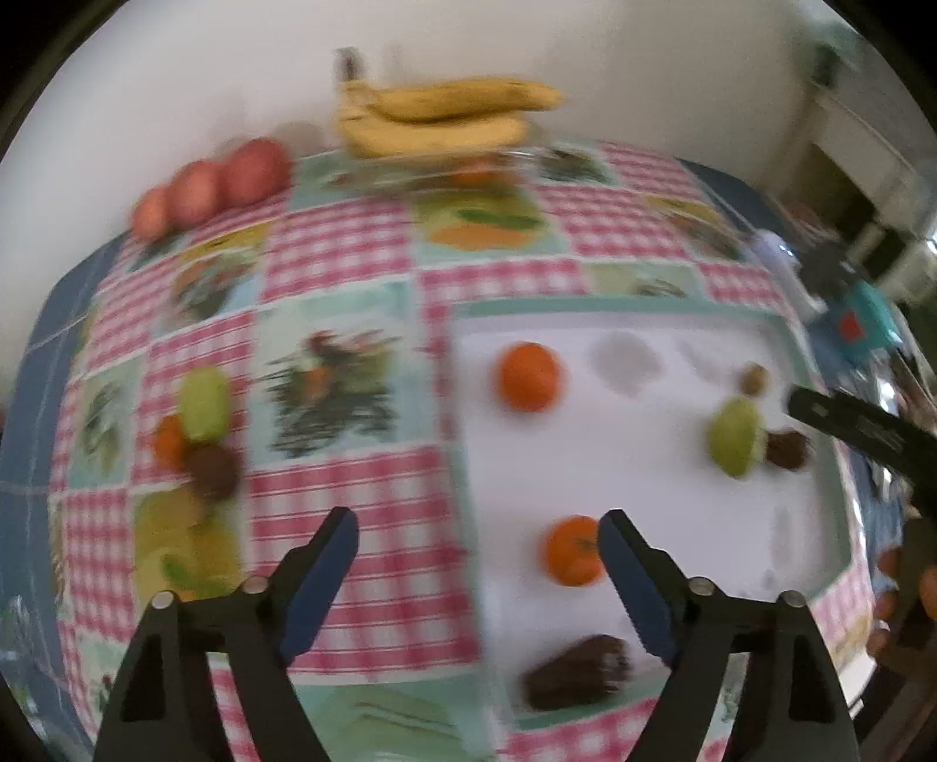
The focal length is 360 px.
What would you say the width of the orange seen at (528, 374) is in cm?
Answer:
3.5 centimetres
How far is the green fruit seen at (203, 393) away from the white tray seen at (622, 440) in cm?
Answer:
25.2 centimetres
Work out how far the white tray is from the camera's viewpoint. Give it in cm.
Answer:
20.2 centimetres
